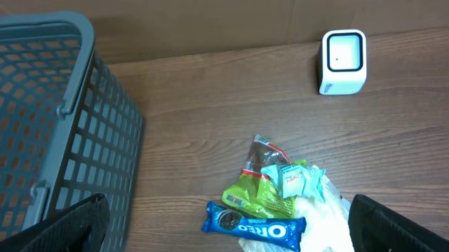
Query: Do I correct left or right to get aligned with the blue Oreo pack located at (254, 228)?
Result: right
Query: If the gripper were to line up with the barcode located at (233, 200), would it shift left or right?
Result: right
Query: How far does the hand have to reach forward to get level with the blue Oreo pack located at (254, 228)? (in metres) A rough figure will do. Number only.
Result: 0.21
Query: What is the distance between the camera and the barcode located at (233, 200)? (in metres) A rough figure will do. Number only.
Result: 0.45
